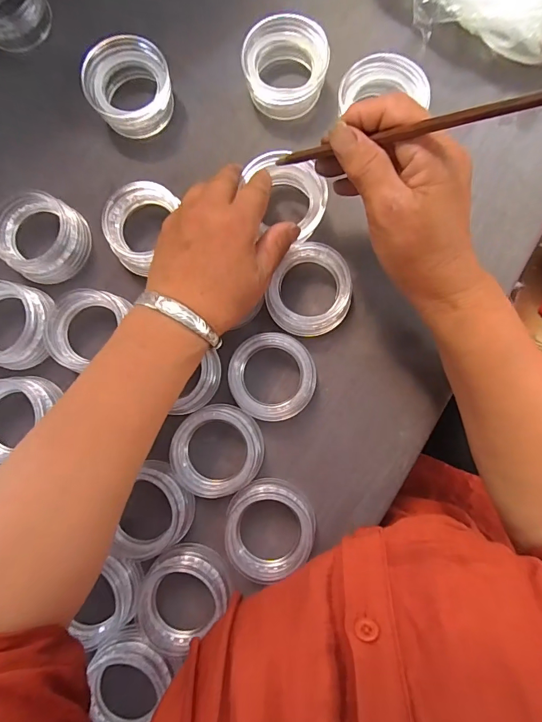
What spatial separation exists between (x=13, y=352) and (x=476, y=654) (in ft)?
1.118

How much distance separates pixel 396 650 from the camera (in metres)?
0.204

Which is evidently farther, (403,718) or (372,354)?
(372,354)

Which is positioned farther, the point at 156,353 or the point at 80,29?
the point at 80,29

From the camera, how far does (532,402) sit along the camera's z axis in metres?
0.240

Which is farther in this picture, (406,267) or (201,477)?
(201,477)

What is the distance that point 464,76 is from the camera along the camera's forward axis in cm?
34.8

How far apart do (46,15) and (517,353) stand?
1.563 feet

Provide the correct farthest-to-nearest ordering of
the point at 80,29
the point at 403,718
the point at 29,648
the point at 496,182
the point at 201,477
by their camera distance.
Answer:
the point at 80,29, the point at 496,182, the point at 201,477, the point at 29,648, the point at 403,718

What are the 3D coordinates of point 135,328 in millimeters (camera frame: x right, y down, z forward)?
(-79, -19, 237)

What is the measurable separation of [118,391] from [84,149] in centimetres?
25.4

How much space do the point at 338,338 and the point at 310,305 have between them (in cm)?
3.5

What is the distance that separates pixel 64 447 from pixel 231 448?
0.137 m

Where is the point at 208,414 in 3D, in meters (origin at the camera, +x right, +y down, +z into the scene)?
(-0.047, 0.040, 0.305)

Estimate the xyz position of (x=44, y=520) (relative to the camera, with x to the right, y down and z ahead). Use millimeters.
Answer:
(-112, 79, 202)

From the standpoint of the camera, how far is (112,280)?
34.0cm

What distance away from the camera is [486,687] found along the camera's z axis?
0.177 metres

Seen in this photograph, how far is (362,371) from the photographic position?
12.64 inches

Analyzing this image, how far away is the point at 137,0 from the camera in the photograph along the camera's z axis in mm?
384

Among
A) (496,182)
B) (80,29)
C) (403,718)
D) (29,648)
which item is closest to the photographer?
(403,718)

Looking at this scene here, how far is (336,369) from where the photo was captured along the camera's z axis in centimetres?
32.3

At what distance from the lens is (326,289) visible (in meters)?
0.333

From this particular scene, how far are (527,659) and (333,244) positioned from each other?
28.1 cm
